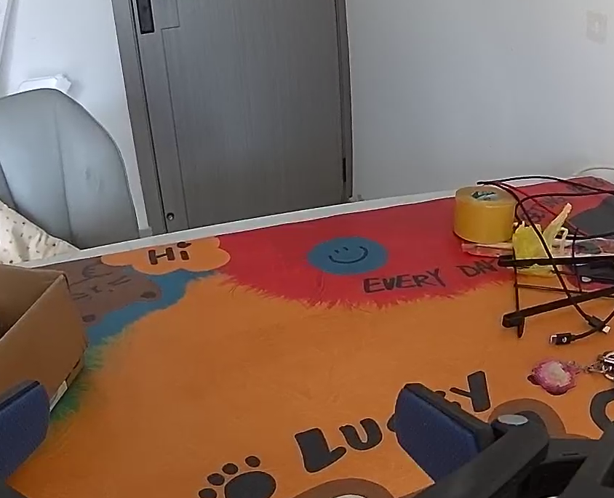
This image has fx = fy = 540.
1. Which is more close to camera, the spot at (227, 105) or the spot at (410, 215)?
The spot at (410, 215).
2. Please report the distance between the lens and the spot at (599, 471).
0.2 ft.
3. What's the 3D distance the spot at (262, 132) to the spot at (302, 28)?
1.5 ft.
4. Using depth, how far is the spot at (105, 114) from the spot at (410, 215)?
5.1 ft.
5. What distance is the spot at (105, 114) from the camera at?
6.3 ft.
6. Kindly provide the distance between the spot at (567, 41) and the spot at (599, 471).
3.5 ft.
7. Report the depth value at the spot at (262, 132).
7.0 ft.
